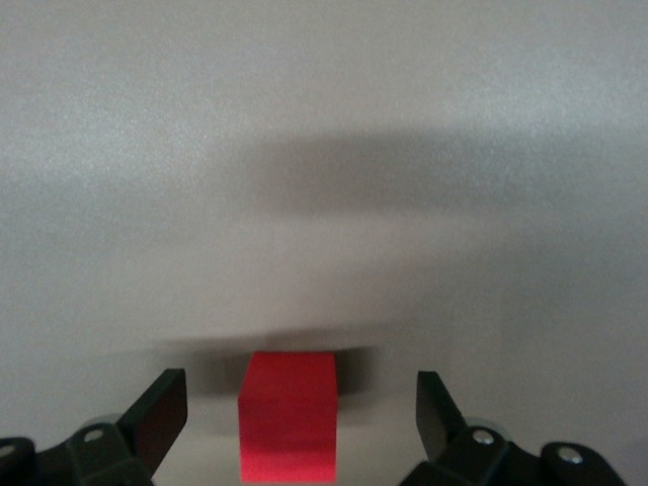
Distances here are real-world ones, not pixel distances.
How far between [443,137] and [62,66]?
5.63 inches

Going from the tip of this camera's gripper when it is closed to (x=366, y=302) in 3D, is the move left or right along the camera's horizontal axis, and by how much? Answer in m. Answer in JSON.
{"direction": "right", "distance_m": 0.027}

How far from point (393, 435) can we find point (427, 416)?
55mm

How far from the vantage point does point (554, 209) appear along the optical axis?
15.9 centimetres

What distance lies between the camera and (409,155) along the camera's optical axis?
0.152 metres

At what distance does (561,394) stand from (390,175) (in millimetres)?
127

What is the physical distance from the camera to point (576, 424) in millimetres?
180

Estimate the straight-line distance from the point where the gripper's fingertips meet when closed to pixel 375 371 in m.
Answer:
0.033

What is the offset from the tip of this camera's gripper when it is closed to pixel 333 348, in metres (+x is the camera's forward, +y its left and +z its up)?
(0.004, -0.013, 0.019)

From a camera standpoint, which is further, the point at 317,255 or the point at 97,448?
the point at 317,255

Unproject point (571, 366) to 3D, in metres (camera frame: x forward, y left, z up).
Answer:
(0.173, -0.109, -0.053)

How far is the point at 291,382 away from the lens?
147 millimetres

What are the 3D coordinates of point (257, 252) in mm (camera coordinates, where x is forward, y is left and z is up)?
(158, 28, -2)

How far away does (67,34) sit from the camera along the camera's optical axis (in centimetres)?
13.9

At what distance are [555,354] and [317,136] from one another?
14.0 cm

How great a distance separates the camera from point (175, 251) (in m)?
0.156

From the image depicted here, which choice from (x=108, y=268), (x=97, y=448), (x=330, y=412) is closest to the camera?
(x=97, y=448)

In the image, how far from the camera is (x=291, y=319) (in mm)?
164

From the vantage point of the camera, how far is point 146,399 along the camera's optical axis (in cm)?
12.6

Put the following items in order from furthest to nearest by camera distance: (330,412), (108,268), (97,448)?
1. (108,268)
2. (330,412)
3. (97,448)

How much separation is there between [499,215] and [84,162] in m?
0.163

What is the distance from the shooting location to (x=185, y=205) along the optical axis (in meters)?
0.153

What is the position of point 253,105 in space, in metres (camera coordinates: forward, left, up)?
(0.146, 0.027, 0.053)

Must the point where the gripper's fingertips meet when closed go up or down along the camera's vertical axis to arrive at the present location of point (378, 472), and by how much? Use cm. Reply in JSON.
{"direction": "down", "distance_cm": 4.2}

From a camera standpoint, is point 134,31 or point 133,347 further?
point 133,347

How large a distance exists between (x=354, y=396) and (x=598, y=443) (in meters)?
0.119

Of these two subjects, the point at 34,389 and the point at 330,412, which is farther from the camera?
the point at 34,389
